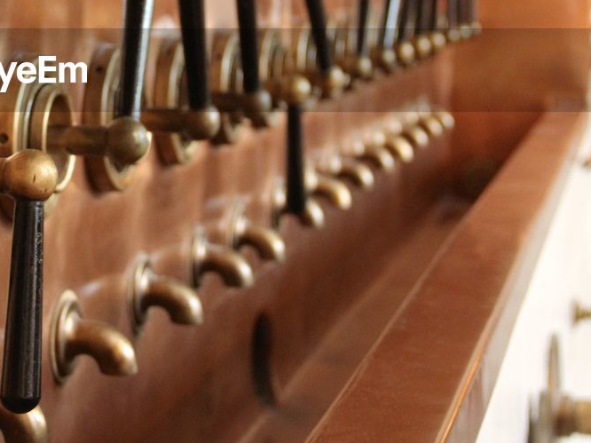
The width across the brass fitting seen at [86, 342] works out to 4cm.
